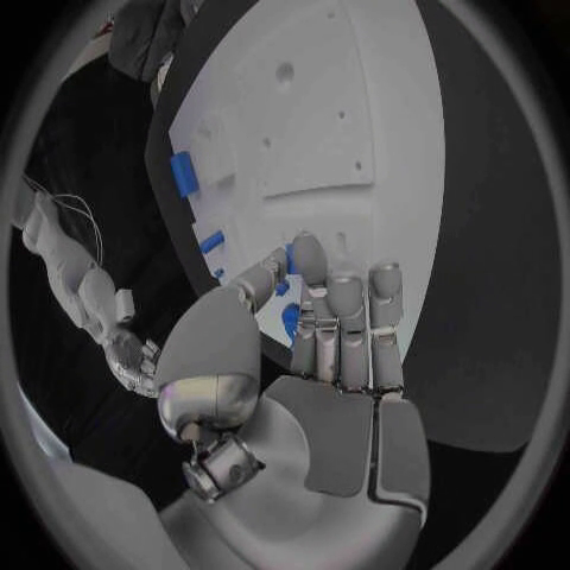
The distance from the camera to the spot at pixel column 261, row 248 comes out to 20.4 centimeters.
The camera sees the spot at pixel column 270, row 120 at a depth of 11.0 centimeters.
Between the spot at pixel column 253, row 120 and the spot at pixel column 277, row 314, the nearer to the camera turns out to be the spot at pixel column 253, row 120.
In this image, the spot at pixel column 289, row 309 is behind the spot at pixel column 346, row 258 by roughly 8.6 centimeters.
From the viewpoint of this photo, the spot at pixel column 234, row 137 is 14.2 centimeters away.
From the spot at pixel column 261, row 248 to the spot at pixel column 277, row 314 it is 9.9 centimeters.
